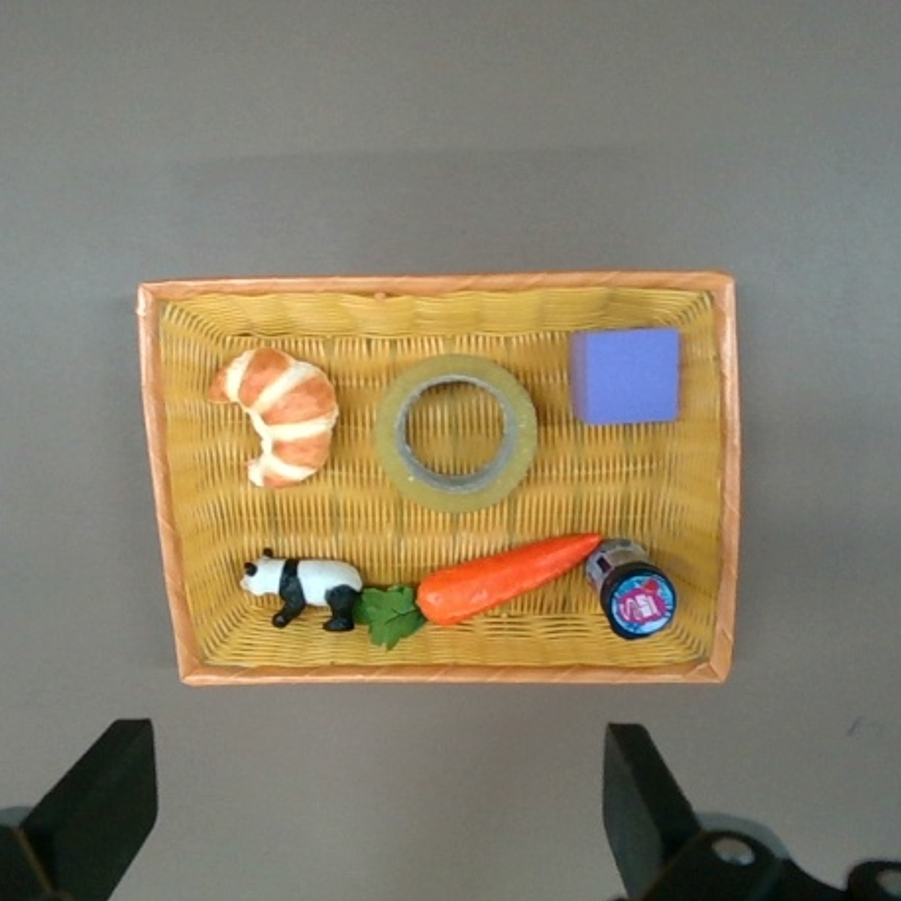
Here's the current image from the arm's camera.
Operator: Let me know the depth of the tape at (445, 492). (in cm)
Robot: 53.1 centimetres.
Operator: Find the gripper displacement, left-right and up-down in the camera view, that aligns it with the tape at (445, 492). (in cm)
Robot: 2.2 centimetres right; 2.1 centimetres up.
